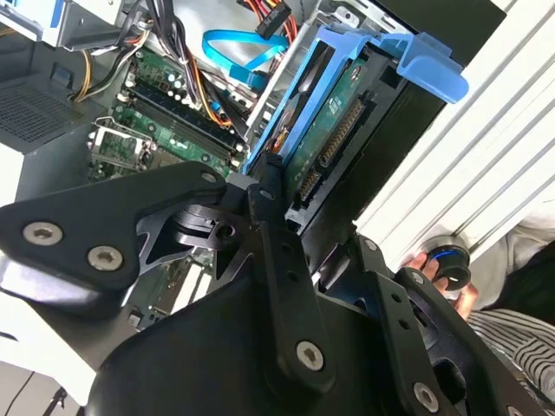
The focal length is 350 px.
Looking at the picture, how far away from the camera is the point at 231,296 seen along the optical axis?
7.7 cm

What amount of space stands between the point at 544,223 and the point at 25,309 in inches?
35.29

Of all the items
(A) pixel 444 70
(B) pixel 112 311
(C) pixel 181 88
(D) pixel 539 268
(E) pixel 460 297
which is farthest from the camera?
(D) pixel 539 268

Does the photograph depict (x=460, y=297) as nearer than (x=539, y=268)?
Yes

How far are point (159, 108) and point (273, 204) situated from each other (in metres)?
0.333

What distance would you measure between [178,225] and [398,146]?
7.7 centimetres

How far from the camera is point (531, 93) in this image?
1.274ft

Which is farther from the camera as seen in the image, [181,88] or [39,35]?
[181,88]

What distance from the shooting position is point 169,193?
0.094 meters

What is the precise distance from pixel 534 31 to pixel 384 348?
435 mm

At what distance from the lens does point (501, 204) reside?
461 mm

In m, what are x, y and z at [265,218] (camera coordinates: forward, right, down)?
(0.107, -0.003, 0.004)

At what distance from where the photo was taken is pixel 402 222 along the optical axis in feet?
1.602

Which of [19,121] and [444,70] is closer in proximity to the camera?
[444,70]

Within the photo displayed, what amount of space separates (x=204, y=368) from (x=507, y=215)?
0.527 meters

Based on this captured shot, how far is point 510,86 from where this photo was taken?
387 mm

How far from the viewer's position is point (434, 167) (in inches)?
17.46

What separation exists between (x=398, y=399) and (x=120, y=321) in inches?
2.20

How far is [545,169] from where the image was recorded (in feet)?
1.415

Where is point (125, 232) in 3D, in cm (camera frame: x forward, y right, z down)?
(7.5, -3.3, 0.6)

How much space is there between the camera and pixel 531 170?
0.434 m

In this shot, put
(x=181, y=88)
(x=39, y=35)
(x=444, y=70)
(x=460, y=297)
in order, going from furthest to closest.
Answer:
(x=460, y=297)
(x=181, y=88)
(x=39, y=35)
(x=444, y=70)

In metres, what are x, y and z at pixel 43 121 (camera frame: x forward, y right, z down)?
(0.346, -0.236, -0.086)
